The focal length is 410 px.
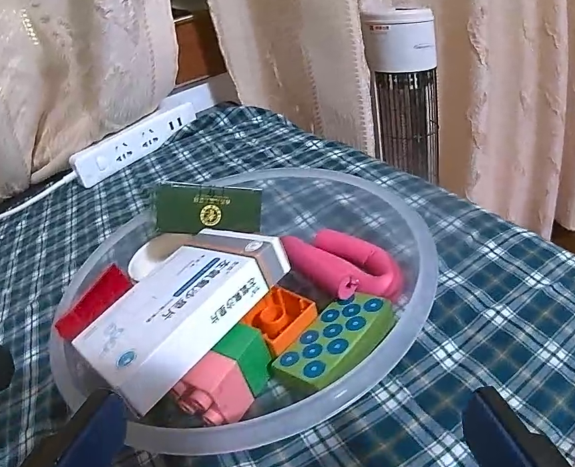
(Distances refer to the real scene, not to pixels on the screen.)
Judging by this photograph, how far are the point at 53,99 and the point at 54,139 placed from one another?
6.1 centimetres

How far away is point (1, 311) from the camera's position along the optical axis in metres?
0.299

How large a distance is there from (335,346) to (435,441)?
2.47 inches

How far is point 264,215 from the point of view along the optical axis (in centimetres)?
32.6

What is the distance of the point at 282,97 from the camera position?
65.7 centimetres

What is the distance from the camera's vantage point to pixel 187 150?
490 mm

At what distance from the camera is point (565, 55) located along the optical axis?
2.792 ft

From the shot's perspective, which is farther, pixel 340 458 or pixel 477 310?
pixel 477 310

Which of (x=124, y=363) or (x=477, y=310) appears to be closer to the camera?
(x=124, y=363)

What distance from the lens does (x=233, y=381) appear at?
16.9 centimetres

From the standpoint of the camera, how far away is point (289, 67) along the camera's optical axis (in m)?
0.613

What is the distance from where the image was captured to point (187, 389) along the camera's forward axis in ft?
0.547

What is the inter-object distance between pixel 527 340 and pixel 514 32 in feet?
3.053

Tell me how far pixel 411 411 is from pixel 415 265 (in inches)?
3.19

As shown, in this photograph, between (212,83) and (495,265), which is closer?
(495,265)

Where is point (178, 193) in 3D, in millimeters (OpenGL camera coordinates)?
(-65, 24, -240)

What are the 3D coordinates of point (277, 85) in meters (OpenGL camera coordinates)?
(-0.017, 0.244, -0.646)

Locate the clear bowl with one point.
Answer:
(419, 230)
